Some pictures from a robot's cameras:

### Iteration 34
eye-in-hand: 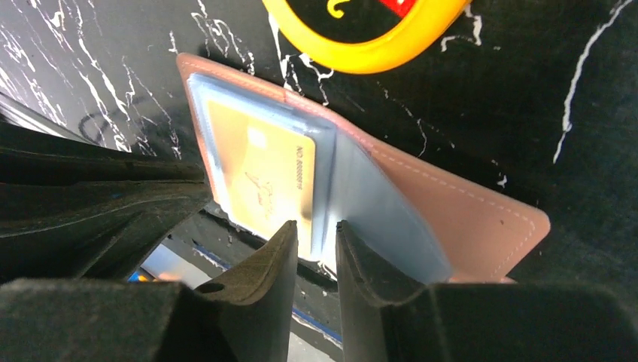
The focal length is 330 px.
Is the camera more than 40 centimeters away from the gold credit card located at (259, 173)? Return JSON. {"estimate": false}
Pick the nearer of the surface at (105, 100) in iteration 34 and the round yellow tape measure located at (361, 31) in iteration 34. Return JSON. {"estimate": "round yellow tape measure located at (361, 31) in iteration 34"}
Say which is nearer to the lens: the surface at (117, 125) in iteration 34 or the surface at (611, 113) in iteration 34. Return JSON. {"estimate": "surface at (611, 113) in iteration 34"}

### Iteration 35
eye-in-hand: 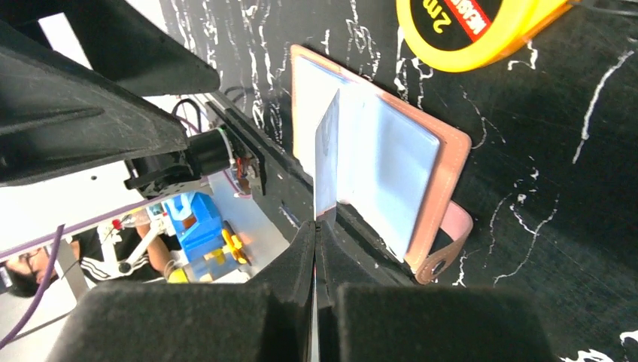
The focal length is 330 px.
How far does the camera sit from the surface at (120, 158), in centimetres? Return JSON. {"estimate_cm": 14.6}
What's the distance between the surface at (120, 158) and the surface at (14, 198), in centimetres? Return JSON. {"estimate_cm": 32.8}
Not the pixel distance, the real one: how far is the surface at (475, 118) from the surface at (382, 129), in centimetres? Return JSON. {"estimate_cm": 5.5}
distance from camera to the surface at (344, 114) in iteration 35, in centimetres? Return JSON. {"estimate_cm": 21.7}
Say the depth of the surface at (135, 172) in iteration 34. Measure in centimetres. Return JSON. {"estimate_cm": 13.4}
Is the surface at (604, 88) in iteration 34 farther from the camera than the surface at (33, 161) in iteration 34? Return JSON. {"estimate": false}
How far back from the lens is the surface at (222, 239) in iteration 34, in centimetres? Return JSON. {"estimate_cm": 29.4}
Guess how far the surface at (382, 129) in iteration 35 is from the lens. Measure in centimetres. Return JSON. {"estimate_cm": 19.3}
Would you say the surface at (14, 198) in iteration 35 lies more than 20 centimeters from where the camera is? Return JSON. {"estimate": true}
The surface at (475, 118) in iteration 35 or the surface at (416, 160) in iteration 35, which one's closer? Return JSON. {"estimate": "surface at (475, 118) in iteration 35"}
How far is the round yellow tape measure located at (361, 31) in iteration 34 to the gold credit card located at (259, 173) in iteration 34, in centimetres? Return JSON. {"estimate_cm": 9.5}
